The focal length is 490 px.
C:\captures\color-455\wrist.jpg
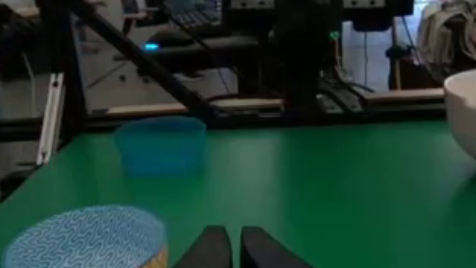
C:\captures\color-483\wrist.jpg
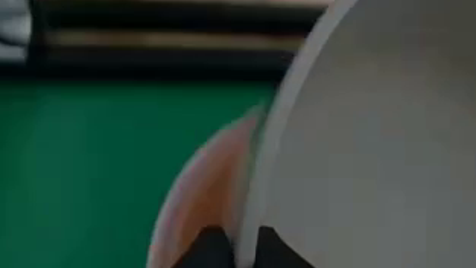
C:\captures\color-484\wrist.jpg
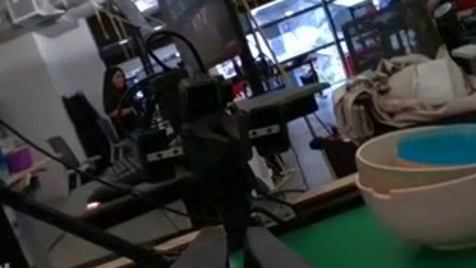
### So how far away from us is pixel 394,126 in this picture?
Its depth is about 219.6cm.

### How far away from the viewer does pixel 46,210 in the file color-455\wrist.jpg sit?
Estimated at 54.2cm.

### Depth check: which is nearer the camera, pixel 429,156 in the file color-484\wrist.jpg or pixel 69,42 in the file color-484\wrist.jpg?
Pretty sure it's pixel 429,156 in the file color-484\wrist.jpg.

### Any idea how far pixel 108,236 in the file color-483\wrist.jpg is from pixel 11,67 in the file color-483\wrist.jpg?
About 14.4cm, straight-line.

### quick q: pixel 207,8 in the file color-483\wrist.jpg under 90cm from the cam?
Yes

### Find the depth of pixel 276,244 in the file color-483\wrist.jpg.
9.4cm.

